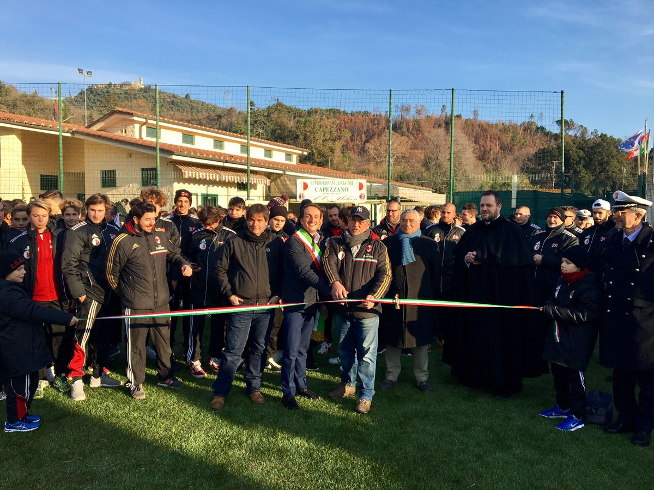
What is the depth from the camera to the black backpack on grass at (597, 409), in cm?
452.7
